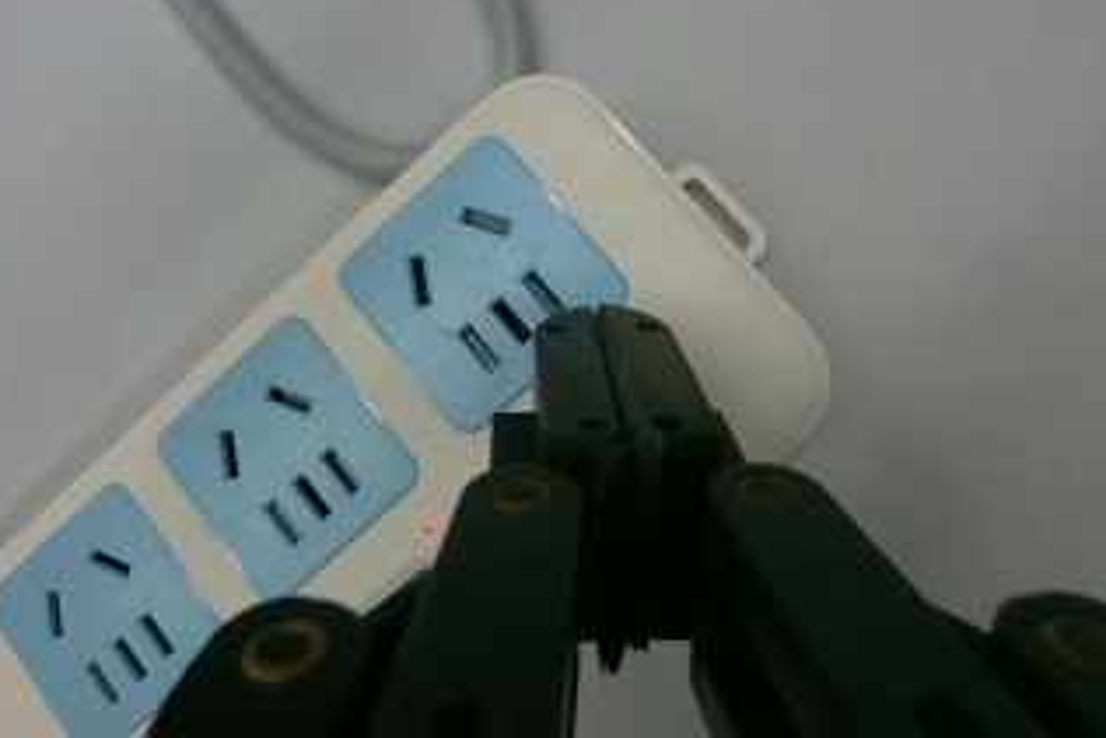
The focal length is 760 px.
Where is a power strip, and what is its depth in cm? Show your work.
Location: (274, 487)
Edges: (9, 542), (755, 224)
Size in pixels = √((755 − 9)² + (542 − 224)²) = 811 px
Actual size ≈ 14.1 cm
Distance = focal length × actual size ÷ size in pixels = 760 × 14.1 ÷ 811 = 13.2 cm
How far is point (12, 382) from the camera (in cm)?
16.6
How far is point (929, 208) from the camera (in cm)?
13.4
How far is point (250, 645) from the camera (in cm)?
5.6
